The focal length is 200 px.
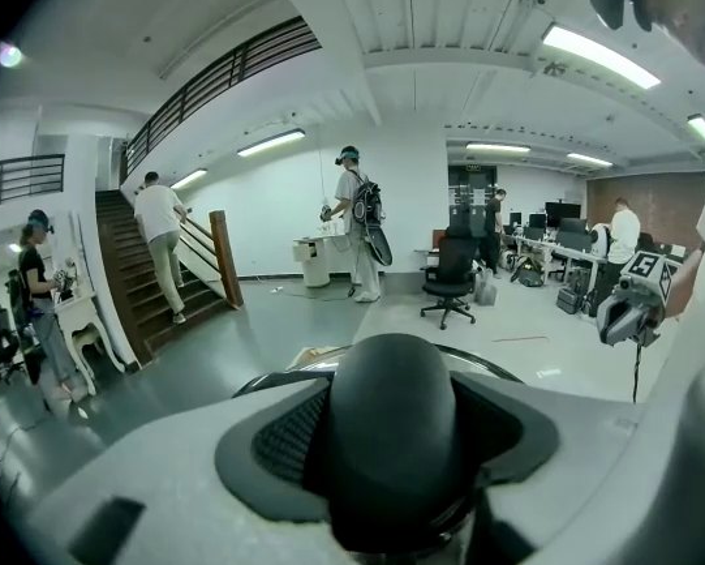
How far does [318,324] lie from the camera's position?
74.97 inches

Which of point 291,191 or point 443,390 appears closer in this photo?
point 443,390

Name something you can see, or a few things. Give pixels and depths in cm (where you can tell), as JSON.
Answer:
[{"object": "stairs", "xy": [157, 279]}, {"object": "knob", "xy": [392, 428], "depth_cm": 7.4}]

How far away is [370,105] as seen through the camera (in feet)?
6.326

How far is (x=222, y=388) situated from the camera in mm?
1160

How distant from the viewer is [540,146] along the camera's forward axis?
2296 mm

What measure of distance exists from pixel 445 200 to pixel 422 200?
1.118 ft

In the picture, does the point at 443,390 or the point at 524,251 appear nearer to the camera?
the point at 443,390

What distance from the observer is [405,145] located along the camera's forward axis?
8.295 feet

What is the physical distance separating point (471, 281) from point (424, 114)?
2.578 m

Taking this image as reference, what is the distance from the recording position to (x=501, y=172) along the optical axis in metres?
3.740

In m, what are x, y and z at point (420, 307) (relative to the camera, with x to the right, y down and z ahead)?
(0.929, 0.345, 2.584)

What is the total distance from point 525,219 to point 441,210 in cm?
339.6

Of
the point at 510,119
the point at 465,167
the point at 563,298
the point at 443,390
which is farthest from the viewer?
the point at 465,167

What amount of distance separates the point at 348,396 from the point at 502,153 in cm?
549.1

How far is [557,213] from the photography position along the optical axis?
3300 millimetres

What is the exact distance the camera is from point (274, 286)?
10.946ft

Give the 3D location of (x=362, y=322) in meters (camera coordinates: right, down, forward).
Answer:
(0.096, 0.389, 1.862)
